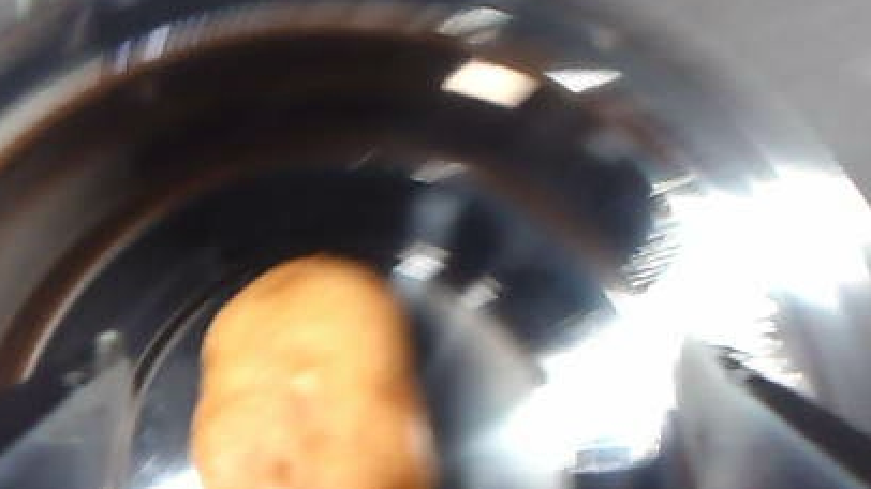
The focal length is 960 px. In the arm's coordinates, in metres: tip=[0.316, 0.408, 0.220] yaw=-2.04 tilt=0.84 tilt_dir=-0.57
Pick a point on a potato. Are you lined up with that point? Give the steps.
Potato: pixel (312, 453)
Going straight down, the gripper lands at: (355, 477)
Error right in the image ≈ -0.009 m
Error up in the image ≈ 0.005 m
Image right, in the arm's axes = (cos(yaw), sin(yaw)) = (cos(-2.04), sin(-2.04)) = (-0.452, -0.892)
Image up, in the arm's axes = (-sin(yaw), cos(yaw)) = (0.892, -0.452)
Move = error right × image right + error up × image up = -0.009 × (-0.452, -0.892) + 0.005 × (0.892, -0.452) = (0.009, 0.006) m
Goal = tip + move = (0.316, 0.408) + (0.009, 0.006) = (0.325, 0.414) m
Length of the move = √(0.009² + 0.006²) = 0.011 m
Lined up (within 0.02 m)? 0.011 < 0.02, so yes
